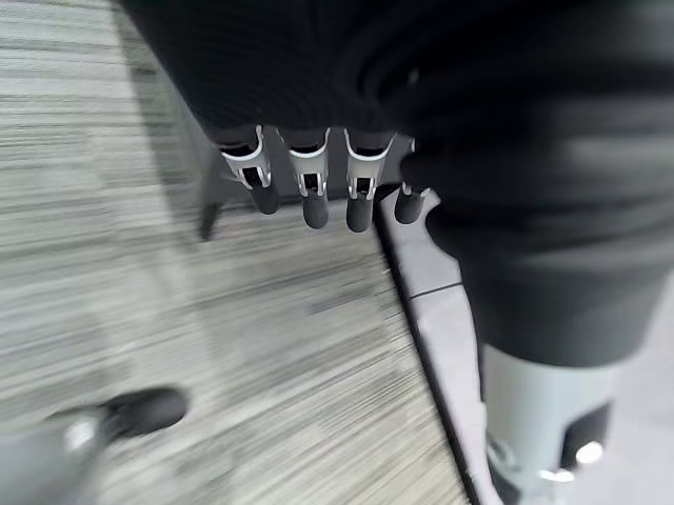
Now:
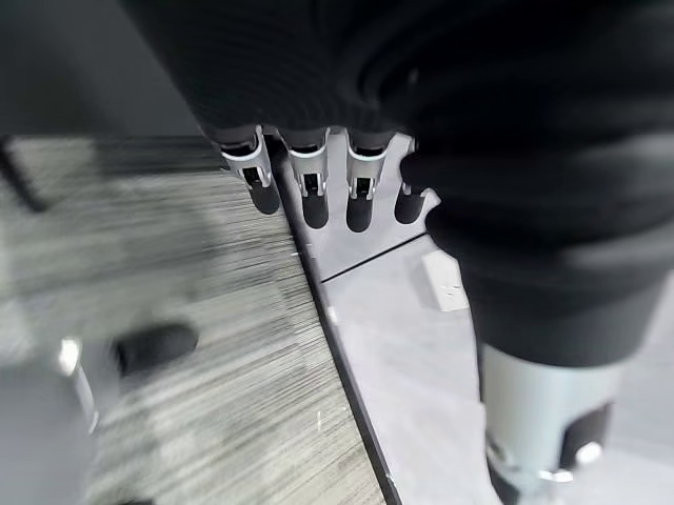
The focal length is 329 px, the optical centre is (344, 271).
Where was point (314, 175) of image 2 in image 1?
on the gripper
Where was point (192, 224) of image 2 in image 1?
[311, 247]
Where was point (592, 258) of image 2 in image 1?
on the gripper
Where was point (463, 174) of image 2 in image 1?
on the gripper
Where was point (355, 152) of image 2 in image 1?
on the gripper
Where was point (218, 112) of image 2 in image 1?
on the gripper
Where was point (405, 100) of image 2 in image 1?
on the gripper
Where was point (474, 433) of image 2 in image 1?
hidden
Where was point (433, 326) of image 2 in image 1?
hidden
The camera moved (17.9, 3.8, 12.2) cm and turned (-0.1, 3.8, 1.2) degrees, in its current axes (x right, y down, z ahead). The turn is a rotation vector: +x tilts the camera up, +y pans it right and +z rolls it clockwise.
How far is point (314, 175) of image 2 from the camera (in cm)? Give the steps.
Same point in image 1: it moves with the camera, so can't triangulate
Depth ≈ 15.5 cm
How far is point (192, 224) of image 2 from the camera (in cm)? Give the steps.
Same point in image 1: (311, 247)
Lens distortion: small
With the camera's turn undone = (311, 247) rotated by (0.1, -3.8, -1.2) degrees = (288, 247)
Shift in x = 288 - 192 = 96 px
Pixels from centre = 288 - 344 = -56 px
Depth = (focal length × move right - pixels from centre × move ahead) / shift = (329 × 17.9 - (-56) × 12.2) / 96 = (5889.1 - (-683.2)) / 96 = 6572.3 / 96 = 68.5 cm
